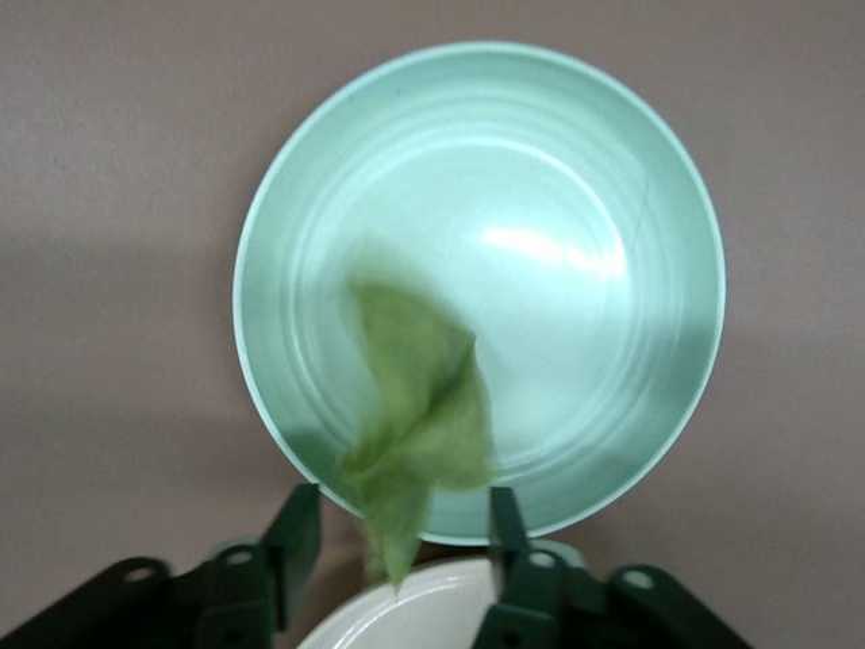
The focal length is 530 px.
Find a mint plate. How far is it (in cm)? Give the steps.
Position in the image: (675, 203)
Edge pixels: (239, 246), (722, 320)
Apparent size = √((722 - 239)² + (320 - 246)²) = 489 px
Real size ≈ 19.2 cm
Depth = focal length × real size / apparent size = 530 × 19.2 / 489 = 20.8 cm
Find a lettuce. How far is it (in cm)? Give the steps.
Position in the image: (414, 422)
Edge pixels: (408, 572), (425, 296)
Apparent size = √((425 - 408)² + (572 - 296)²) = 277 px
Real size ≈ 10.6 cm
Depth = focal length × real size / apparent size = 530 × 10.6 / 277 = 20.3 cm
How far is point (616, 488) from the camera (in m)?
0.213
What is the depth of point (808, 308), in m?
0.247
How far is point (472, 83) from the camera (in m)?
0.196
